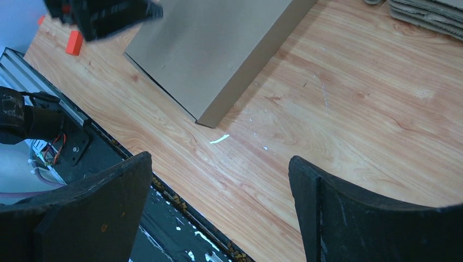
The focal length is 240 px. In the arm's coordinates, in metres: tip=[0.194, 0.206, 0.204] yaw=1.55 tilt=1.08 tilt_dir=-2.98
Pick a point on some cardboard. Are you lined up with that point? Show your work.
Cardboard: pixel (203, 51)
Spot straight below the gripper: (271, 164)
Offset right in the picture ~ -0.075 m
Offset up in the picture ~ 0.150 m
Picture right, in the arm's axes = (cos(yaw), sin(yaw)) = (cos(1.55), sin(1.55)) = (0.021, 1.000)
Picture up, in the arm's axes = (-sin(yaw), cos(yaw)) = (-1.000, 0.021)
Move = offset right * picture right + offset up * picture up = -0.075 * (0.021, 1.000) + 0.150 * (-1.000, 0.021) = (-0.152, -0.072) m
Goal = tip + move = (0.194, 0.206) + (-0.152, -0.072) = (0.042, 0.134) m
Length of the move = sqrt((-0.152)**2 + (-0.072)**2) = 0.168 m
Lined up (within 0.02 m)? 0.168 >= 0.02, so no
